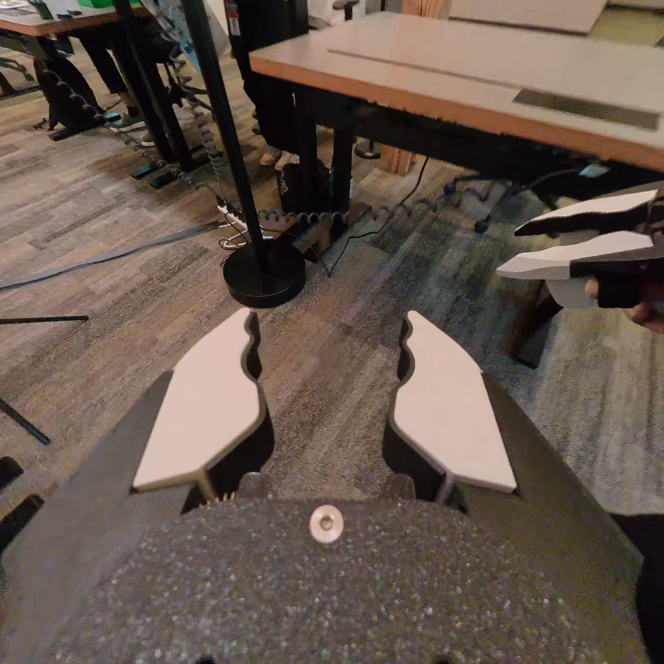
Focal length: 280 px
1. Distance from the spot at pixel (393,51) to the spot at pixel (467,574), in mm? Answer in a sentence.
A straight line from the spot at pixel (467,574) to the spot at pixel (393,51) would be 1114 mm long.
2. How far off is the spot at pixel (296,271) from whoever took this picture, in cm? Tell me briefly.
The depth of the spot at pixel (296,271) is 125.6 cm.
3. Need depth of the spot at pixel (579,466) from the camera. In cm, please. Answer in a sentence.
Looking through the camera, the spot at pixel (579,466) is about 88.8 cm away.
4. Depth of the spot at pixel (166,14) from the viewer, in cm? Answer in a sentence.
From the lens, the spot at pixel (166,14) is about 140.7 cm away.
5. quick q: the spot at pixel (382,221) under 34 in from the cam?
Nope
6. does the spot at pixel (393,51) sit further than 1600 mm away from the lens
Nope
